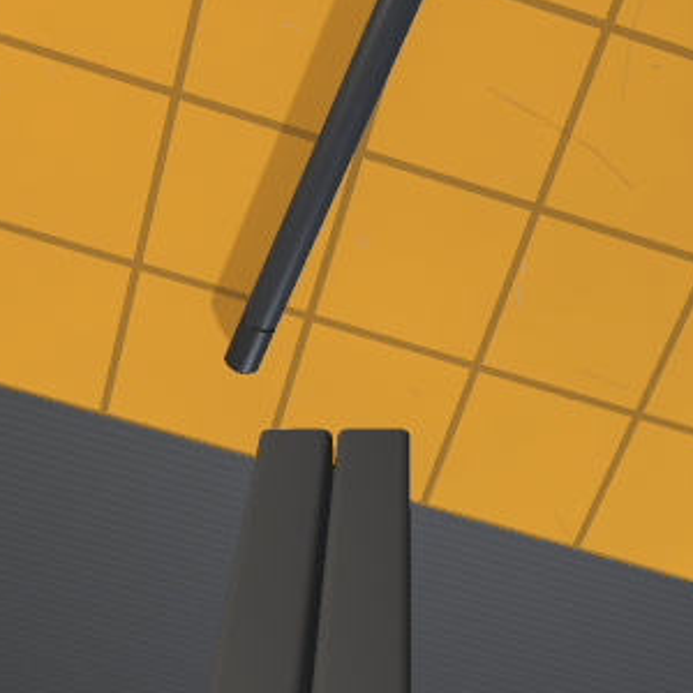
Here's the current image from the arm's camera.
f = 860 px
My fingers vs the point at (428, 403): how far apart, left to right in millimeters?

15 mm right

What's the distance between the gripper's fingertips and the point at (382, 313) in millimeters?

94 mm

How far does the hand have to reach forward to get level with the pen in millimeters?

89 mm

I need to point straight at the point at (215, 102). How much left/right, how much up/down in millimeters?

33 mm left and 11 mm up

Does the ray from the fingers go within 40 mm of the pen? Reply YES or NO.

YES

